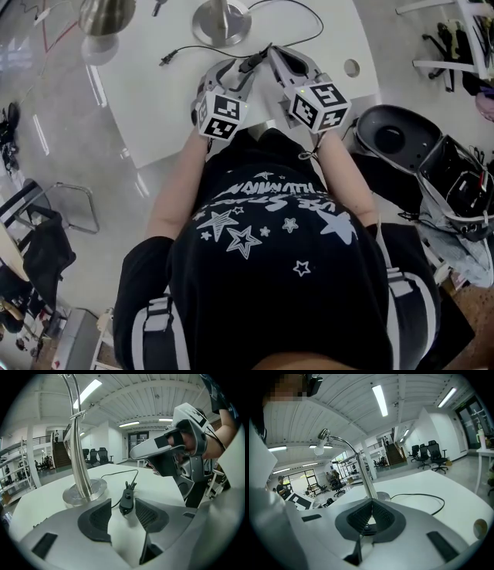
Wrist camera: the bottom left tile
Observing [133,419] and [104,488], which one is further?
[133,419]

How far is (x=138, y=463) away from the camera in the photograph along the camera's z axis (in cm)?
160.5

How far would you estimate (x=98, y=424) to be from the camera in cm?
294.1

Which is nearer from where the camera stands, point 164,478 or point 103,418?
point 164,478

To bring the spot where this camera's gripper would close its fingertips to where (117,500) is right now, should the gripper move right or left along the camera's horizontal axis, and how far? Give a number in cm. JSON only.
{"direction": "left", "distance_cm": 2.4}

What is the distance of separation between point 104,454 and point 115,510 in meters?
2.88

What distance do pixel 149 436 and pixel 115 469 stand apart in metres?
4.98

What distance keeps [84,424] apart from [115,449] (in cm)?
254.0

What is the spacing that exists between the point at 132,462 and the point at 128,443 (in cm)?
188.0

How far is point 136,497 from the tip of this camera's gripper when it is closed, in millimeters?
74

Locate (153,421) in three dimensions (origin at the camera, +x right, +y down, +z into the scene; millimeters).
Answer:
(1853, -3061, 2635)

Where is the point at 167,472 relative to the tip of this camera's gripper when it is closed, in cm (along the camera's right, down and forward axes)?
(9.8, -5.2, 0.8)

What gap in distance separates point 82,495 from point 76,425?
0.18 metres

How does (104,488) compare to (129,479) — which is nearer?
(104,488)

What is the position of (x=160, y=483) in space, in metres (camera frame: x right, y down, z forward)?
(0.176, 0.056, 0.237)

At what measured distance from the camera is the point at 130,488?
0.555ft

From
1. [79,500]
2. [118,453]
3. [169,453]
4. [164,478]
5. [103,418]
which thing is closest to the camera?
[169,453]

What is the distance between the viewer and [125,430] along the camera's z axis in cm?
422.0

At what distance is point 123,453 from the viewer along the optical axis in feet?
15.04

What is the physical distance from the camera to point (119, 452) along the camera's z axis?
4.14m

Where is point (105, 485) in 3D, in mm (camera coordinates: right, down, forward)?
(-58, 47, 184)

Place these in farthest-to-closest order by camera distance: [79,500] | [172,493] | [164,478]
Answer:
[164,478]
[172,493]
[79,500]

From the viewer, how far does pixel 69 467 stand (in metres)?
2.78

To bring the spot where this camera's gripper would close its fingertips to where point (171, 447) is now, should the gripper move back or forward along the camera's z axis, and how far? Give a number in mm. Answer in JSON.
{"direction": "back", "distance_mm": 32}

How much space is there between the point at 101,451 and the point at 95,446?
1543 millimetres

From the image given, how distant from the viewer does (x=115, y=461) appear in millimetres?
3907

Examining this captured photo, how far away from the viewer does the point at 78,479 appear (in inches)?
5.08
